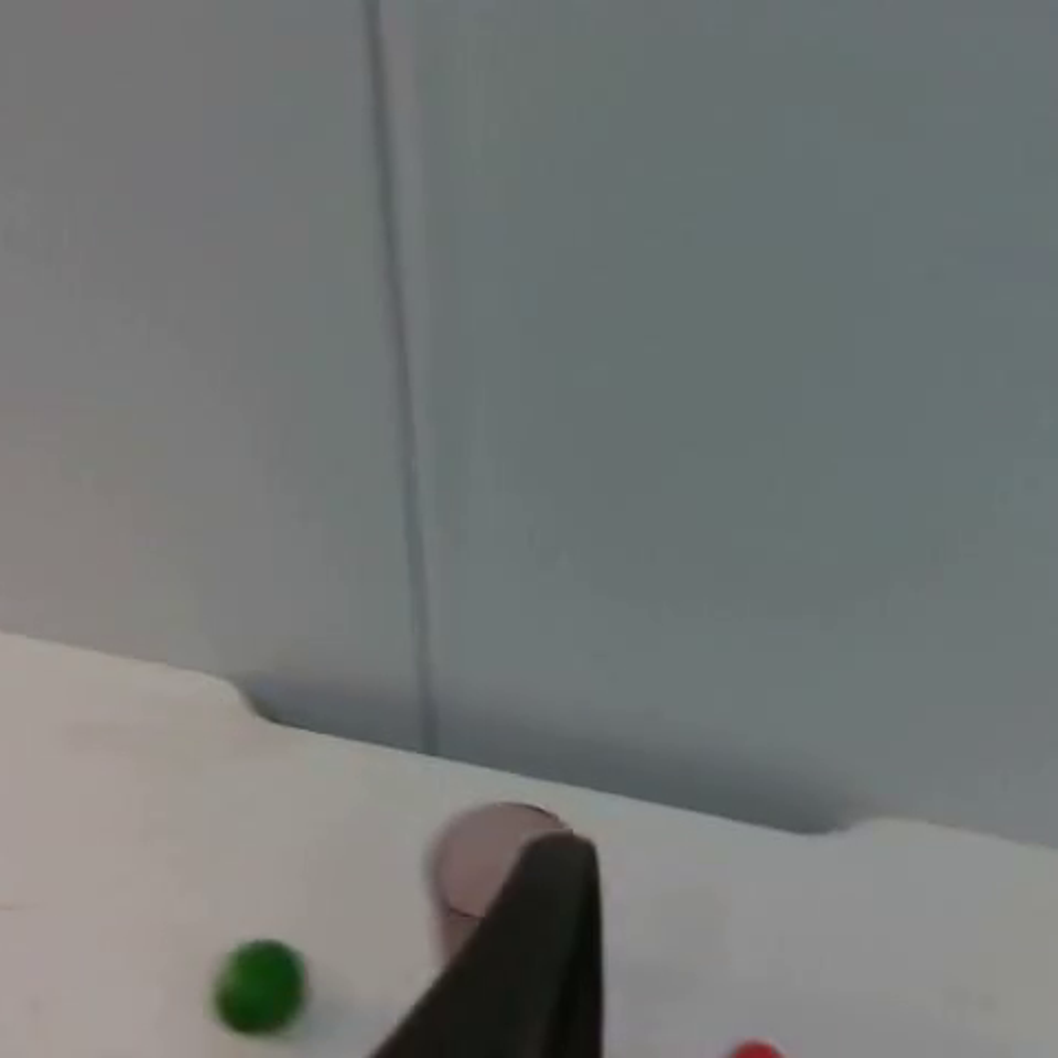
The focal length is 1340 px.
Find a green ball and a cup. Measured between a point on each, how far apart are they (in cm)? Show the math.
Green ball: at (261, 984), depth: about 64.4 cm
Cup: at (483, 867), depth: about 66.0 cm
Difference in the image plane: about 11.5 cm
Depth difference = 66.0 - 64.4 = 1.6 cm
Distance = sqrt(difference in the image plane^2 + depth difference^2) = sqrt(11.5^2 + 1.6^2) = 11.6 cm
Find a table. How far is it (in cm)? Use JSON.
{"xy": [89, 774], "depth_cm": 79.8}
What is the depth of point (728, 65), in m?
0.55
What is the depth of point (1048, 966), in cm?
71.2
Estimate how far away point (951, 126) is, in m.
0.54
